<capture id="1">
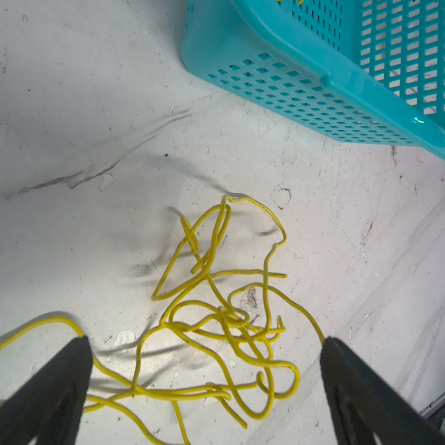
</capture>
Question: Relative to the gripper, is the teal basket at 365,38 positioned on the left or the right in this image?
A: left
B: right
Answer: B

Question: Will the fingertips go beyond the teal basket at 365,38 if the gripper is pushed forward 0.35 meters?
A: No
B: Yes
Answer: B

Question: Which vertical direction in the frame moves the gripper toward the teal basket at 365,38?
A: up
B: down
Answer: A

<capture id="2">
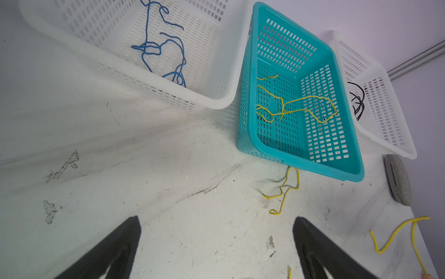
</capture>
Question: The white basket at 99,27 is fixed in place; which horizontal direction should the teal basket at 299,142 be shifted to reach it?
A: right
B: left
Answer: B

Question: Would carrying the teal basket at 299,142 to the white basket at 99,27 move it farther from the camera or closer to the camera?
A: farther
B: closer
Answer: B

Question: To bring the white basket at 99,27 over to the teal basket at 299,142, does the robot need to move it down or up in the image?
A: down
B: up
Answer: A

